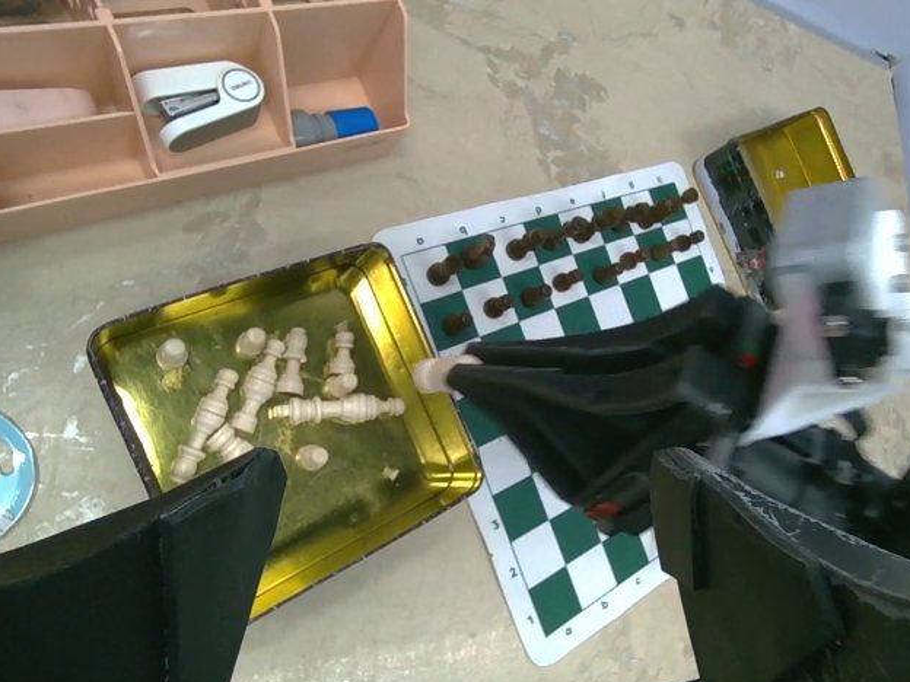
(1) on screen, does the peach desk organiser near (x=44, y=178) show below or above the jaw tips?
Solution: Above
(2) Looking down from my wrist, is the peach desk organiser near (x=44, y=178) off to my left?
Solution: Yes
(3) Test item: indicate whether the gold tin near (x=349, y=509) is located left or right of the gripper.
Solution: Left
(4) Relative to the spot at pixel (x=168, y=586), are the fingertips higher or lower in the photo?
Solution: Higher
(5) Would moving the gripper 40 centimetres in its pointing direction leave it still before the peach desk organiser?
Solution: No
